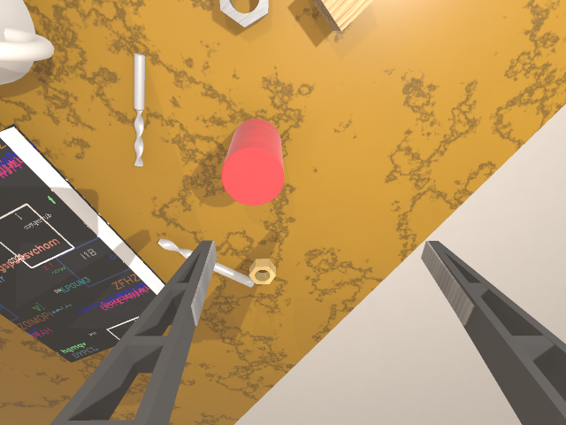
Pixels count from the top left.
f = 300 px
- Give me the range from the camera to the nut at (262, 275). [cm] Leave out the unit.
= 34.3
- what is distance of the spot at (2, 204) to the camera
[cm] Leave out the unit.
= 26.5
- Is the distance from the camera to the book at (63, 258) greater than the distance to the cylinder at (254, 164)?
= yes
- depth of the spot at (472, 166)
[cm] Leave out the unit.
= 28.7
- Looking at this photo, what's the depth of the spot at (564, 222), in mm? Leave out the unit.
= 1412
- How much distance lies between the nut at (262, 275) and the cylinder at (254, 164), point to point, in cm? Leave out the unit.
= 17.8
